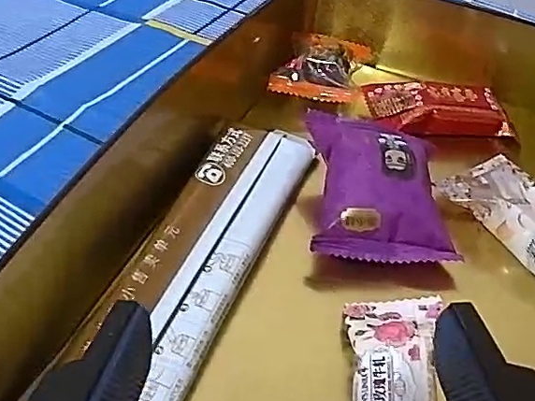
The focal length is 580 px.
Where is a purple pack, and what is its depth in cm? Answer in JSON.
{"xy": [376, 194], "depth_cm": 20.4}
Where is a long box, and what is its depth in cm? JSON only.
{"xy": [203, 264], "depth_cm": 18.9}
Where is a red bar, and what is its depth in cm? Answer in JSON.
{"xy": [437, 106], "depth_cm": 27.0}
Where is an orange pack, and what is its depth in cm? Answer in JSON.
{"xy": [320, 68], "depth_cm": 27.6}
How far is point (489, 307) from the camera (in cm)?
20.0
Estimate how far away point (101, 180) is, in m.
0.170
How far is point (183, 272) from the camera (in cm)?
18.5
